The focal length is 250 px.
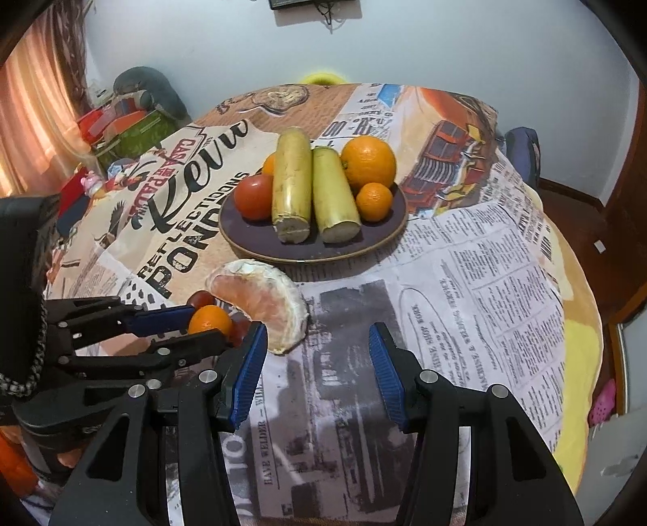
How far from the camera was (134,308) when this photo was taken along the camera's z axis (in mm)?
143

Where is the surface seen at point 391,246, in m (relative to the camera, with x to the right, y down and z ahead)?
(0.069, -0.020, 0.221)

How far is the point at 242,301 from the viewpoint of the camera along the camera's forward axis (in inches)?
7.66

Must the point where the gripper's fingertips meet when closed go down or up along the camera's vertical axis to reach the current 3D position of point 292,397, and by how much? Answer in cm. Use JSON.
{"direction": "down", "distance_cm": 4.9}

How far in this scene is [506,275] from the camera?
17.9cm

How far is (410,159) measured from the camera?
0.303m

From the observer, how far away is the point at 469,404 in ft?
0.205

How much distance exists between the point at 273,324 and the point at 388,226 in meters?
0.134

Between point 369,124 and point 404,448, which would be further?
point 369,124

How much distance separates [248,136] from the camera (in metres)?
0.398

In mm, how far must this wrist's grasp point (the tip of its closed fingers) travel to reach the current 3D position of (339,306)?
64

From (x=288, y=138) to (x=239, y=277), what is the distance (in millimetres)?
138

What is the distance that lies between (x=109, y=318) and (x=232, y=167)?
0.304 m

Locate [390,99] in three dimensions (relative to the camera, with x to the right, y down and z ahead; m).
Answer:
(0.147, -0.334, 0.399)

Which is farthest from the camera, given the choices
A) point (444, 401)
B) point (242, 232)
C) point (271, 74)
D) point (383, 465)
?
point (271, 74)

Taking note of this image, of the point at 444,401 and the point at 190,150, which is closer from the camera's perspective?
the point at 444,401

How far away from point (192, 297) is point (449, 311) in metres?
0.208

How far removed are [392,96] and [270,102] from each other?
10.14 inches

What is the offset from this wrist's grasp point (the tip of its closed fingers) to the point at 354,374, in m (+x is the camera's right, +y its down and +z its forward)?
(0.025, 0.035, 0.028)

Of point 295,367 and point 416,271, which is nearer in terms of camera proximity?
point 295,367

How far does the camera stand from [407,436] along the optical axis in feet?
0.408

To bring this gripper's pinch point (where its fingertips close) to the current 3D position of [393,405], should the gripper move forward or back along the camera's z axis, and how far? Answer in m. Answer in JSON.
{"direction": "back", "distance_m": 0.055}

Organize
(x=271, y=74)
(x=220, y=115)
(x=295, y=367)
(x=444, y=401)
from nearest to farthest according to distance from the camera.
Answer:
(x=444, y=401)
(x=295, y=367)
(x=220, y=115)
(x=271, y=74)

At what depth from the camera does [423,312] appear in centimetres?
17.7

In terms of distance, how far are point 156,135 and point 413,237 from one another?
164.7cm

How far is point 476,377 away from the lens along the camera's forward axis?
135 mm

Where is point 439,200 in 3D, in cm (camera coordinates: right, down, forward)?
(13.8, -7.6, 24.9)
